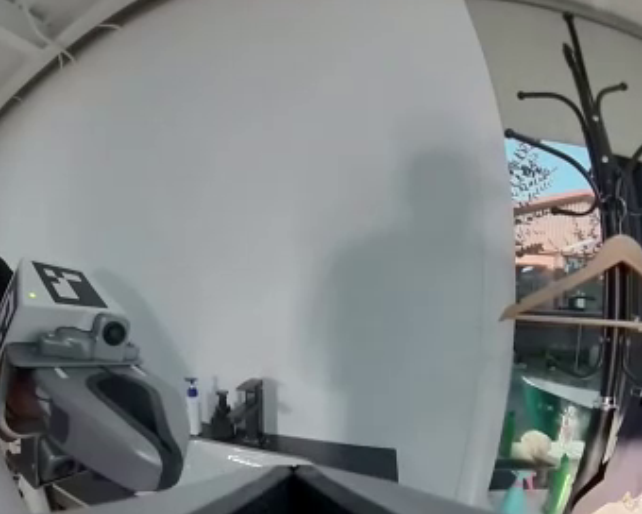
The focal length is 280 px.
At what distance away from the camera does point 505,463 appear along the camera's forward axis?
93.6cm

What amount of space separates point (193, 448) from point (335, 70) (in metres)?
1.223

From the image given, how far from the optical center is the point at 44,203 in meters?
1.125

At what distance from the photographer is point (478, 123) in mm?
762

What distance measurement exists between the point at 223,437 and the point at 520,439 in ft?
4.592

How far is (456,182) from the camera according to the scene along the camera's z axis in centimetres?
74.5

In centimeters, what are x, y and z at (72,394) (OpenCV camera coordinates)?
(-13.2, 6.6, 10.6)

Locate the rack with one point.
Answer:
(601, 146)

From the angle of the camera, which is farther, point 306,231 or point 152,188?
point 152,188

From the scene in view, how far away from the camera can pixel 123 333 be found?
0.179 m

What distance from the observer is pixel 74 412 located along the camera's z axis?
0.317ft

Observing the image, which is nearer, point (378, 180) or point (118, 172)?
point (378, 180)

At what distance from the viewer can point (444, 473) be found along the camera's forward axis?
1.998 ft

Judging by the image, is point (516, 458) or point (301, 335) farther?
point (516, 458)

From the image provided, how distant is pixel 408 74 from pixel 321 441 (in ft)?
3.645

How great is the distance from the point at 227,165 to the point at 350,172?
390mm

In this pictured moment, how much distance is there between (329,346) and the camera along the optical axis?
73.1 centimetres

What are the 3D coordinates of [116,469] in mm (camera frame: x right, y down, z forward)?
(-96, 95, 89)

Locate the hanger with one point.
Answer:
(612,286)
